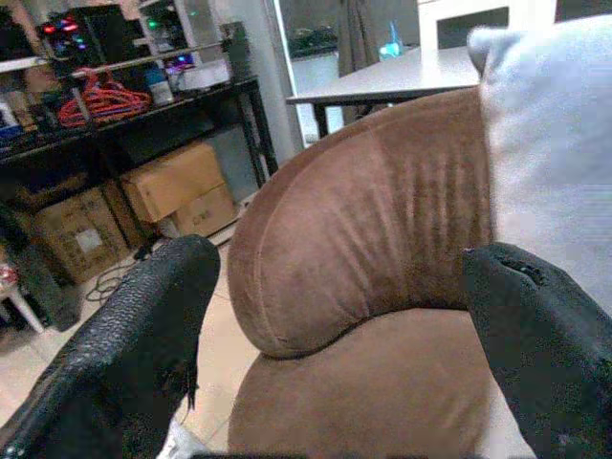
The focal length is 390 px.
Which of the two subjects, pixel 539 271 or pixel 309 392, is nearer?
pixel 539 271

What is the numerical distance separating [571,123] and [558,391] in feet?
0.76

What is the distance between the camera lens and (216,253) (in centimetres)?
10.3

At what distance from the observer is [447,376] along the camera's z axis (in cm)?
58.3

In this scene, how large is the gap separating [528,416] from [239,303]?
613 millimetres

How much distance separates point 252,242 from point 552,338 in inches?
23.62

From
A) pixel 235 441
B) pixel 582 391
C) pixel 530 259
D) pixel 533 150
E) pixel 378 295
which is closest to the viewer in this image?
pixel 582 391

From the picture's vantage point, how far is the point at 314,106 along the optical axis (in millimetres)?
1073

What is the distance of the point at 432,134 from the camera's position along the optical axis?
2.256ft

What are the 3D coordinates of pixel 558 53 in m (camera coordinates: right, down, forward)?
(0.154, -0.109, 0.240)

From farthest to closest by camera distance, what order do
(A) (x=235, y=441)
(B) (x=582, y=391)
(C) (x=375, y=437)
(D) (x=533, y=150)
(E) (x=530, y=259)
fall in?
(A) (x=235, y=441)
(C) (x=375, y=437)
(D) (x=533, y=150)
(E) (x=530, y=259)
(B) (x=582, y=391)

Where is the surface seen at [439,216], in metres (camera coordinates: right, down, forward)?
(0.225, -0.022, 0.680)

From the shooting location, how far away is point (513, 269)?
8.3 centimetres

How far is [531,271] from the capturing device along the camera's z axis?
0.263 ft

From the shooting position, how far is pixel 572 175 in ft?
0.80

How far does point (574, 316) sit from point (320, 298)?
62.3cm

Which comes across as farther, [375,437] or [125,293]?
[375,437]

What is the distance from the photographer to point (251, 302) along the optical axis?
64.4 cm

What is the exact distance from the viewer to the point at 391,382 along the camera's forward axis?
1.933 feet

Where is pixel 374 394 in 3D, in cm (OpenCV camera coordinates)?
(9.5, 24.6, 57.6)

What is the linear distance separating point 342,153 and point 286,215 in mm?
162

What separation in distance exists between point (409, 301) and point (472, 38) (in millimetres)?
568
